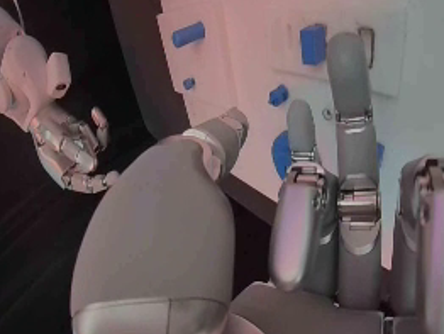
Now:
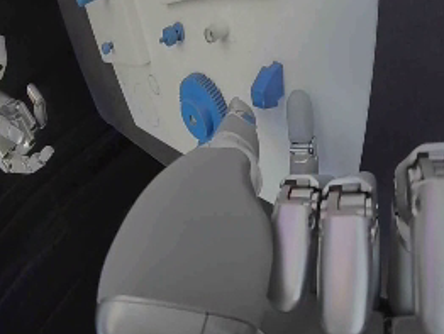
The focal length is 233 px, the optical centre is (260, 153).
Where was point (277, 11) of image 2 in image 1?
[389, 109]
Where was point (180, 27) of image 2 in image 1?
[285, 91]
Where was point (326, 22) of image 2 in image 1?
[426, 128]
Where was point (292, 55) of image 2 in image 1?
[394, 143]
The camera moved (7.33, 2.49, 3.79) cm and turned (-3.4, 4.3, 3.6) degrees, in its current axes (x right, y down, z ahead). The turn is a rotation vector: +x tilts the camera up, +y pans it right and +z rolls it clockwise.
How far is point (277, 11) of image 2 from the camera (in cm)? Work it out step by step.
In image 1: (389, 109)
Lens distortion: too large to triangulate
Depth: about 12.6 cm
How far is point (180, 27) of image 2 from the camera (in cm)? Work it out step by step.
In image 1: (285, 91)
Lens distortion: too large to triangulate
Depth: about 18.1 cm
